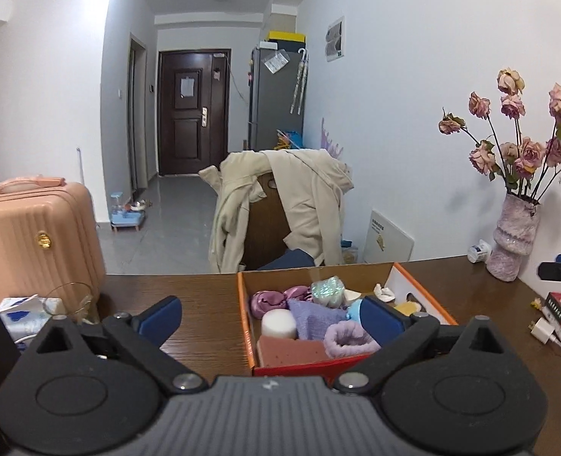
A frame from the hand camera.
Does pixel (183, 204) fall at a range of less than 1 metre from the camera?
Nope
Can you tell how far pixel (320, 274) is from the camera (meters)?
0.53
Pixel (413, 32) is how far from the camera (meters)?
0.98
Give me the depth of pixel (108, 304). Answer in meters.
0.47
Depth-wise, pixel (405, 223) or pixel (194, 7): which comes first?
pixel (405, 223)
